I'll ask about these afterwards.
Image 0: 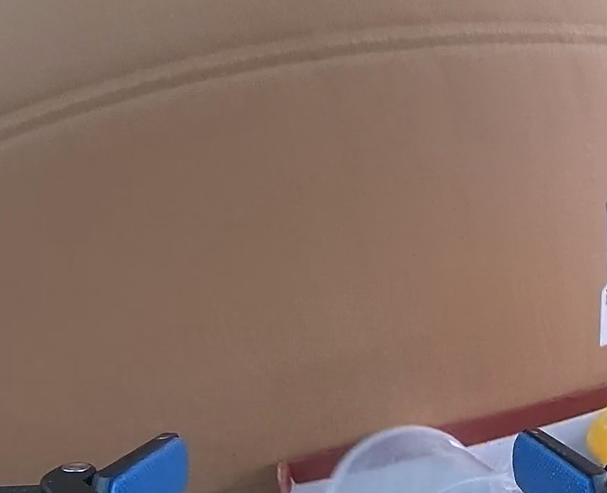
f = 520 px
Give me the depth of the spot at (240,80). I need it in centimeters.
22.6
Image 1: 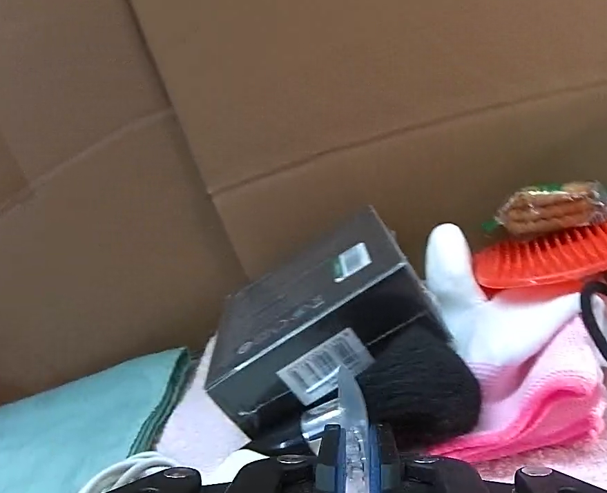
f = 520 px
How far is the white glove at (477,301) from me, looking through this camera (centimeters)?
22.1
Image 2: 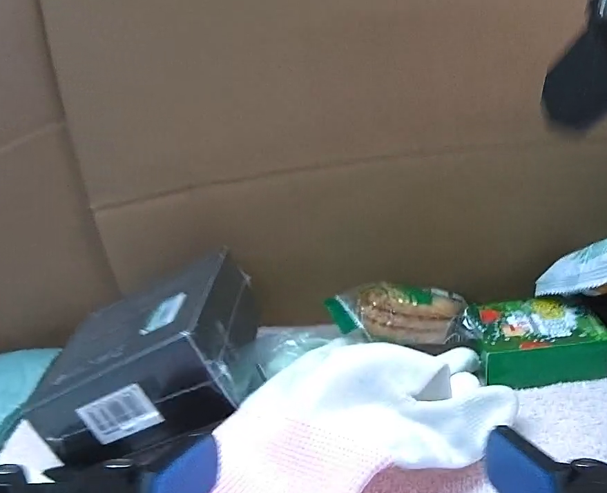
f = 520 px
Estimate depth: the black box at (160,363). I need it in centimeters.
20.0
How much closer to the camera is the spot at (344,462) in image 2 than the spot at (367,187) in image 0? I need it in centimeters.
8.3
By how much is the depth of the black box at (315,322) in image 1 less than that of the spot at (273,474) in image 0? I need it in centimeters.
5.6
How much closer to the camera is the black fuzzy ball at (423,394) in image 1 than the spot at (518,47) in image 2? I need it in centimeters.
5.4
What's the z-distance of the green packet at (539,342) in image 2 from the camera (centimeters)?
21.6
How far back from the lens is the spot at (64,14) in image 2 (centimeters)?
27.0
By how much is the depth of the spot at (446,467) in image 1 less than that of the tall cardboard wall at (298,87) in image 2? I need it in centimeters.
17.2
